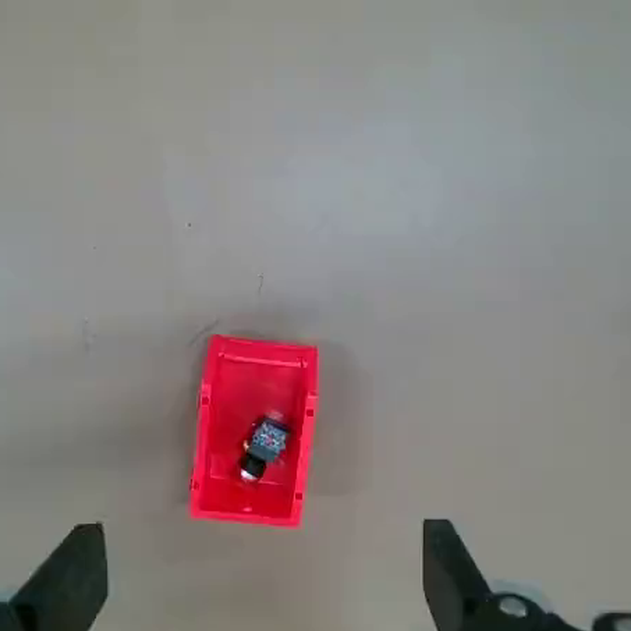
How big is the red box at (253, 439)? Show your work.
Real span ≈ 17.9 cm
Endpoints: (245, 521), (263, 342)
Span in pixels = √((263 - 245)² + (521 - 342)²) = 180 px
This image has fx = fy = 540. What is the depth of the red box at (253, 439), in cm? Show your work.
Distance from the camera = focal length · real span / span in pixels = 540 · 17.9 / 180 = 53.7 cm
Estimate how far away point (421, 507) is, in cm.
62.8
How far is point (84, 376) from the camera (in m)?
0.60
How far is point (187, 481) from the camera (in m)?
0.62
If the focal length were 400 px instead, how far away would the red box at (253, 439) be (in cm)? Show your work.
Distance from the camera = focal length · real span / span in pixels = 400 · 17.9 / 180 = 39.8 cm
